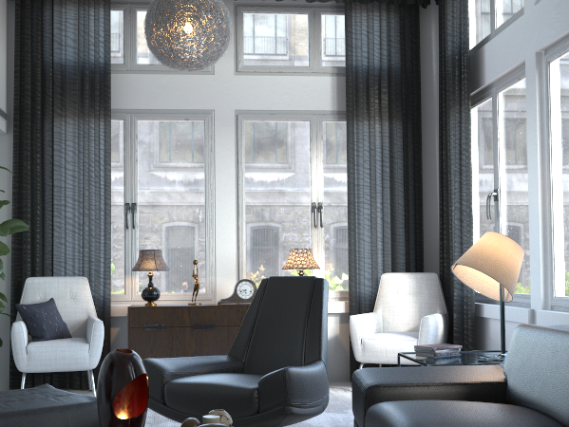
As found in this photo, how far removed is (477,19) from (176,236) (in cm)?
272

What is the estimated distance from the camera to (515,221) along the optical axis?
210 inches

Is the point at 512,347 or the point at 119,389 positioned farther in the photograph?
the point at 512,347

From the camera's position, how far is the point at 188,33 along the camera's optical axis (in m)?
5.21

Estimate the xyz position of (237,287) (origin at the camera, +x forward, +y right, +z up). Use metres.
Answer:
(5.99, -0.33, -0.53)

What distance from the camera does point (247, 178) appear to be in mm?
6476

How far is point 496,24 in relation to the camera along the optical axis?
5.62 metres

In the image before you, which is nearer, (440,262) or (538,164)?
(538,164)

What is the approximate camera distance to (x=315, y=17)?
6.59 metres

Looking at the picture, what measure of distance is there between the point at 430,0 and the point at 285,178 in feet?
6.02

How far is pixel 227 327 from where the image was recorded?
5873 mm

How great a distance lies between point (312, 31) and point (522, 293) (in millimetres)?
2671

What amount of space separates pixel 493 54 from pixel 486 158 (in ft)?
2.38

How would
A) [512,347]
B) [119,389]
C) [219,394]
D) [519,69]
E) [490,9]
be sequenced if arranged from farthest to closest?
[490,9] → [519,69] → [219,394] → [512,347] → [119,389]

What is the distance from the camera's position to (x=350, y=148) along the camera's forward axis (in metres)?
6.41

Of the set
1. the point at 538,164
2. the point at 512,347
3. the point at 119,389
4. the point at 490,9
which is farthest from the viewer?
the point at 490,9

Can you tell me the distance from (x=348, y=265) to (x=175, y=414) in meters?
3.02

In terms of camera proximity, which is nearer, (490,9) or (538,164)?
(538,164)

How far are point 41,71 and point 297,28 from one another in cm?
197

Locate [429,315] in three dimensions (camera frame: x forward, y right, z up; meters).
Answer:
(5.71, 0.99, -0.69)

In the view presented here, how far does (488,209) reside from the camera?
5.81 meters

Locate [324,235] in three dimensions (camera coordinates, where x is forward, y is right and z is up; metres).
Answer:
(6.51, 0.31, -0.17)

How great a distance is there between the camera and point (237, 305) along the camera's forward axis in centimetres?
590
